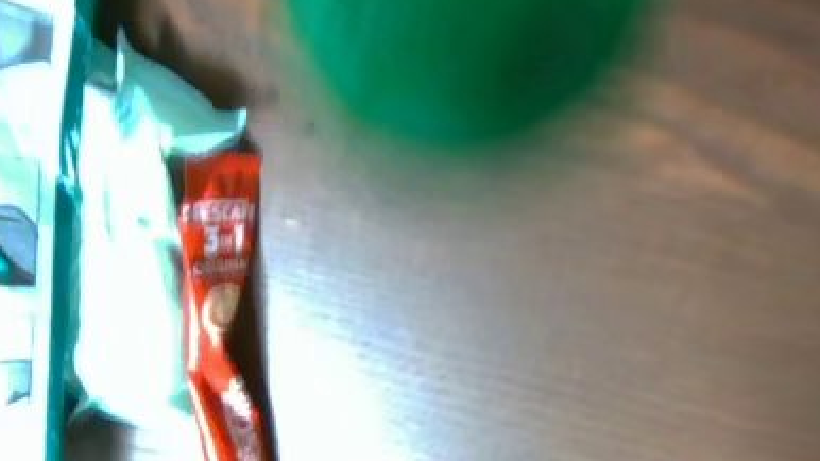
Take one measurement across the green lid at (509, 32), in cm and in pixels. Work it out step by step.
Physical span ≈ 11.2 cm
Edges: (296, 32), (634, 32)
Apparent span = 634 - 296 = 338 px
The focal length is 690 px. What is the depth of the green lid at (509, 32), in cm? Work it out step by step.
Distance = focal length * physical span / apparent span = 690 * 11.2 / 338 = 22.9 cm
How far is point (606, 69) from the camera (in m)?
0.23
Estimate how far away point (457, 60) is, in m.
0.23
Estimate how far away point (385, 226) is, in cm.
24.5
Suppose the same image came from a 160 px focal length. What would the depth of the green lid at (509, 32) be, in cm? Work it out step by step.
Distance = focal length * physical span / apparent span = 160 * 11.2 / 338 = 5.3 cm
